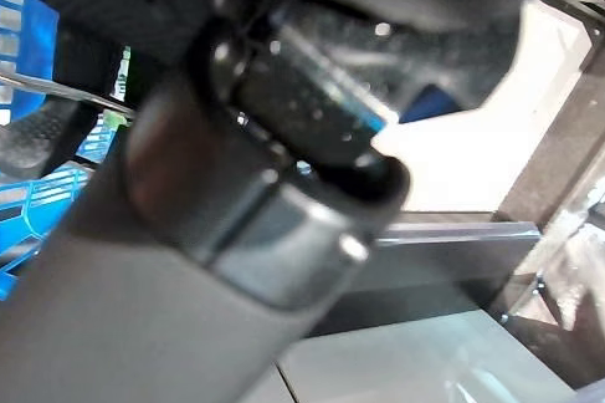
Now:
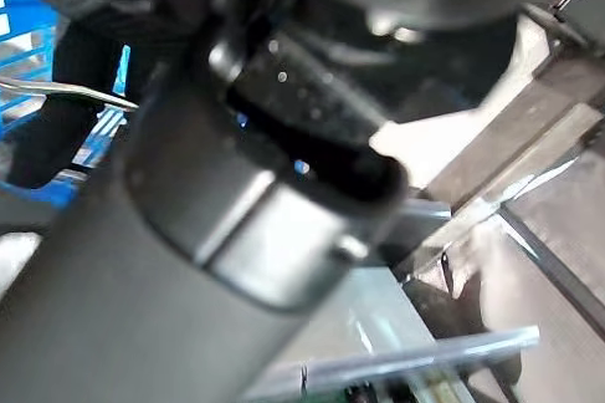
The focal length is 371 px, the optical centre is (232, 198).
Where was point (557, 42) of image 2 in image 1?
[597, 32]
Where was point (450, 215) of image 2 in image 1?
[539, 234]
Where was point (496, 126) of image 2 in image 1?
[557, 128]
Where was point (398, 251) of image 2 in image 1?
[485, 287]
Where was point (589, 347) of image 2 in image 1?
out of view
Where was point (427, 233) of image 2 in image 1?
[517, 259]
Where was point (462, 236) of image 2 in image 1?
[556, 256]
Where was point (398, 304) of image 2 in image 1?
[504, 348]
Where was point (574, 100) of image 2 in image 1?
out of view
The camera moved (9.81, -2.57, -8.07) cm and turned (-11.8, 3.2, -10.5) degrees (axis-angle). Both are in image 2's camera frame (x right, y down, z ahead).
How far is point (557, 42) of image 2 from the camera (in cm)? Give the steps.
Same point in image 1: (597, 32)
Lens distortion: too large to triangulate
Estimated depth ~ 96.5 cm
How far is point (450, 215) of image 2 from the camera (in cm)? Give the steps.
Same point in image 1: (539, 234)
Lens distortion: small
With the camera's turn undone = (539, 234) rotated by (11.8, -3.2, 10.5) degrees = (498, 209)
Shift in x = 498 - 450 = 48 px
Pixels from centre = 498 - 232 = 266 px
Depth = (focal length * move right - pixels from centre * move ahead) / shift = (371 * 9.81 - 266 * (-8.07)) / 48 = (3639.51 - (-2146.62)) / 48 = 5786.13 / 48 = 120.5 cm
